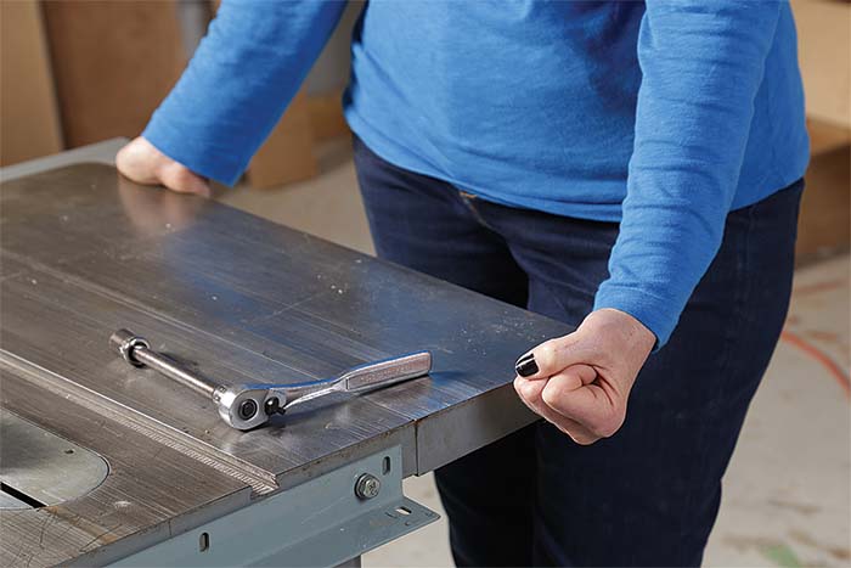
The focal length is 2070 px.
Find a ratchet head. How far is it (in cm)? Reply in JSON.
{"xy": [248, 405], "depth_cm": 160.1}
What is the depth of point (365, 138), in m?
2.099
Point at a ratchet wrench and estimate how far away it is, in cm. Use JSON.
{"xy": [270, 395], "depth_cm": 160.6}
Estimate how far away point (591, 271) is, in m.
1.919
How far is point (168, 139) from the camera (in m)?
2.096
